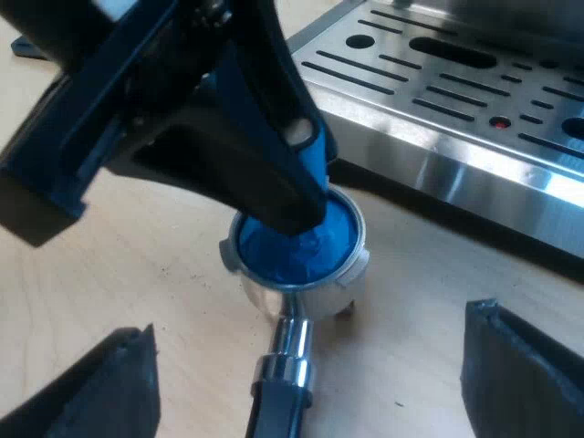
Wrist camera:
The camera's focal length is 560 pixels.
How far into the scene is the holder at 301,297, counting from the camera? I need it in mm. about 226 millimeters
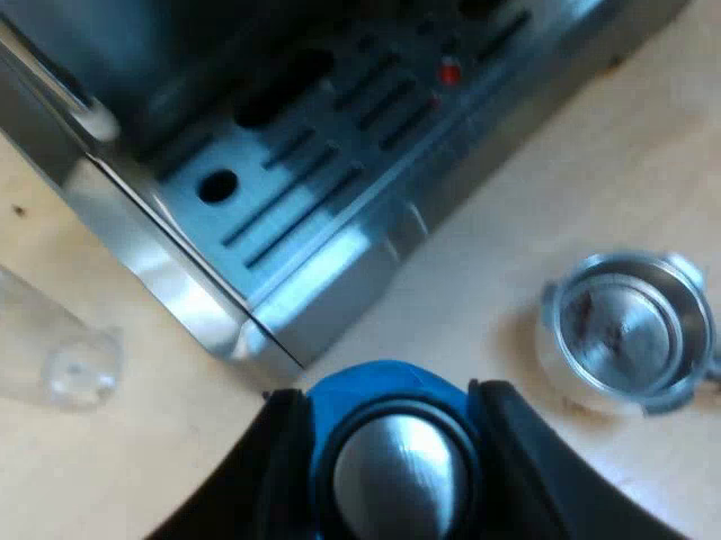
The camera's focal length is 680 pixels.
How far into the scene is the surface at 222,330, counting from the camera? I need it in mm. about 279 millimeters
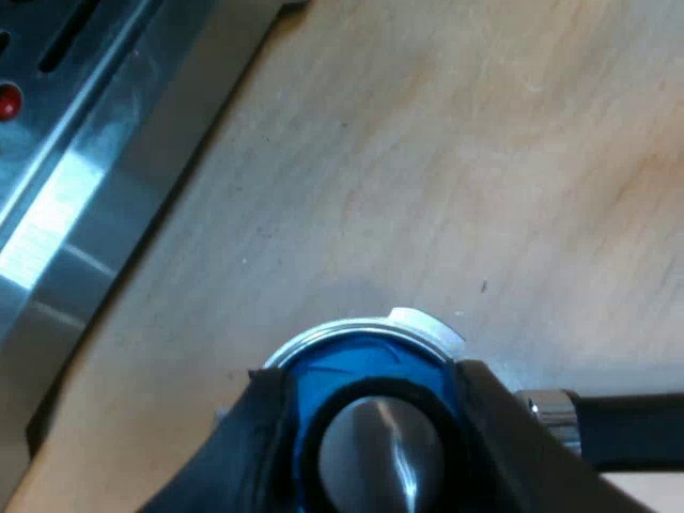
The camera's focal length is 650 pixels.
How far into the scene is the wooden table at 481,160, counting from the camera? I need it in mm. about 227 millimeters
